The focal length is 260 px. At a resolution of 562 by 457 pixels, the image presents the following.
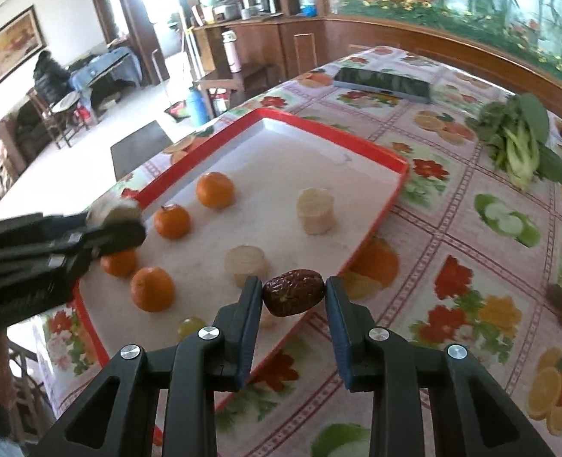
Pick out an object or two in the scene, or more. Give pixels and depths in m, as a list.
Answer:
- dark red date (293, 292): 0.114 m
- dark phone (383, 84): 0.354 m
- fruit-patterned tablecloth (464, 273): 0.172 m

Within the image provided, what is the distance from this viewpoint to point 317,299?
116mm

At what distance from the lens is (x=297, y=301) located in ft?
0.37

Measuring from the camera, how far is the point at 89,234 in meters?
0.11

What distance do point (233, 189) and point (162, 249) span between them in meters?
0.09

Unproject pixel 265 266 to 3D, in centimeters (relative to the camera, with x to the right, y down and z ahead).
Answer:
(-1.1, 2.7, 18.7)

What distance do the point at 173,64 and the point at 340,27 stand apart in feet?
11.04

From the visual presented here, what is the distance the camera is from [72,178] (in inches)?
72.64

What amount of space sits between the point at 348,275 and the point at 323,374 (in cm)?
7.6

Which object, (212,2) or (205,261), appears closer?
(205,261)

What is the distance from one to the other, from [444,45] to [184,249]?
1217 millimetres

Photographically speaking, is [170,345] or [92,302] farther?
[92,302]

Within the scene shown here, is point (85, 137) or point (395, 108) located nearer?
point (395, 108)

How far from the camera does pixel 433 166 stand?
0.25m

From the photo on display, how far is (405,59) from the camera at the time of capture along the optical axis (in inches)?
17.10

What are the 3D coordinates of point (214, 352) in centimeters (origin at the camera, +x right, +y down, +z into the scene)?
(-2.1, 3.8, 7.4)

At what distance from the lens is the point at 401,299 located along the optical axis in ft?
0.57

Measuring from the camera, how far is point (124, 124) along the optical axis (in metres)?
2.27
